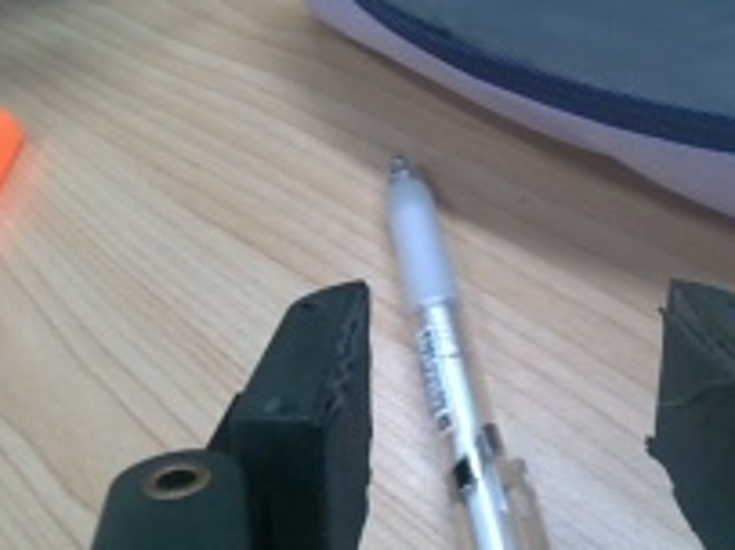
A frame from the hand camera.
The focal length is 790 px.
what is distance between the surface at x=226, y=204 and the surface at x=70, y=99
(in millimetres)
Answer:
It comes to 83 millimetres.
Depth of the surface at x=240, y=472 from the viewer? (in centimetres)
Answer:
Roughly 7 centimetres.
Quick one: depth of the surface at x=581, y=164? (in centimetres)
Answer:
I'd estimate 19 centimetres.
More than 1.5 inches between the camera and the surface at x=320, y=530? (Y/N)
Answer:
Y
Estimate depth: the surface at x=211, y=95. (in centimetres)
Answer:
I'd estimate 25 centimetres.
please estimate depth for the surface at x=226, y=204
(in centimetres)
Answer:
I'd estimate 21 centimetres.
